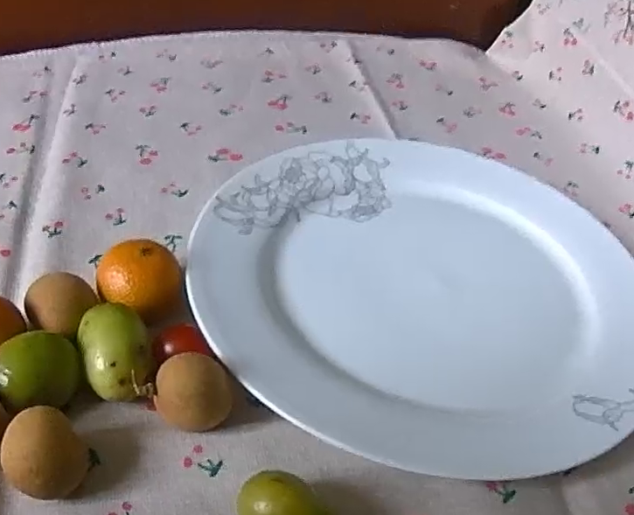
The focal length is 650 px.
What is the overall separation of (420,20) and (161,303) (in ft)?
1.12

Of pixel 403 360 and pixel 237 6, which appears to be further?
pixel 237 6

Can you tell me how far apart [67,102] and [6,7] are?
4.50 inches

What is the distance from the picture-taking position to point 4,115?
371mm

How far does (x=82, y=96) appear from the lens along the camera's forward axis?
1.270 ft

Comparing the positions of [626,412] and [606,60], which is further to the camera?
[606,60]

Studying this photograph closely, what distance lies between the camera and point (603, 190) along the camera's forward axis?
368 mm

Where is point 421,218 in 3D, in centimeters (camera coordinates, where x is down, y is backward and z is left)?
(-2.0, -31.4, -5.1)

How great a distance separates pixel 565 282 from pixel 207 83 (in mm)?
250

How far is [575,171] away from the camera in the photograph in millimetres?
379

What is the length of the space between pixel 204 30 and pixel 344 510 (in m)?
0.38

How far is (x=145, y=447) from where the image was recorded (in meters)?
0.21

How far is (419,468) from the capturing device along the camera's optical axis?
19.5cm

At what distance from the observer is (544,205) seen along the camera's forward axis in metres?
0.32

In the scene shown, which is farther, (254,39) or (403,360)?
(254,39)

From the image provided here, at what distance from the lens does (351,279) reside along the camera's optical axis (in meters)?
0.28

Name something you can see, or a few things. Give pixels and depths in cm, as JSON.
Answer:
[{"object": "empty white plate", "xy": [428, 306], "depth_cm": 26.8}]

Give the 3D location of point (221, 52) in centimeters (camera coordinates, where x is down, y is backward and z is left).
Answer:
(-14.7, -44.2, 6.5)
